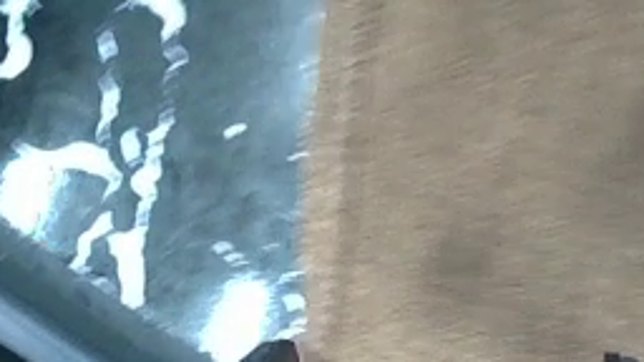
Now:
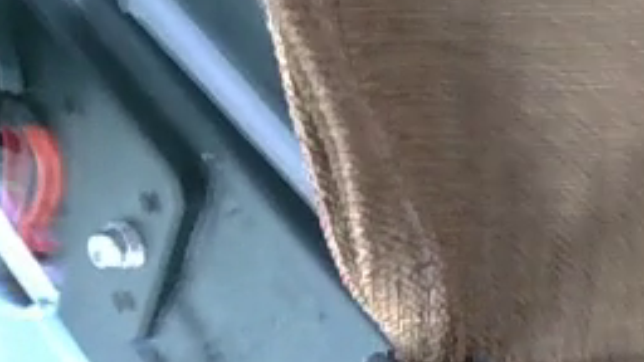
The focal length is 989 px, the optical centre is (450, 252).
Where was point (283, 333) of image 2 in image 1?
out of view
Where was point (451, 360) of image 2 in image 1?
moved
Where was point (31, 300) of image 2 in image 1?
out of view
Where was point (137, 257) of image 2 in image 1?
out of view
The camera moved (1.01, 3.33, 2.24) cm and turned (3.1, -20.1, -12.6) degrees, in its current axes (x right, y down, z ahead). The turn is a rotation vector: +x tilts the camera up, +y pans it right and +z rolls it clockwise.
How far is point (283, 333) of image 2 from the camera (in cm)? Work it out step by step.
Match in image 1: out of view, so can't triangulate
Estimated depth ≈ 25.0 cm
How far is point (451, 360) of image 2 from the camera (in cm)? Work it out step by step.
Match in image 1: it moved, so can't triangulate
Estimated depth ≈ 14.1 cm
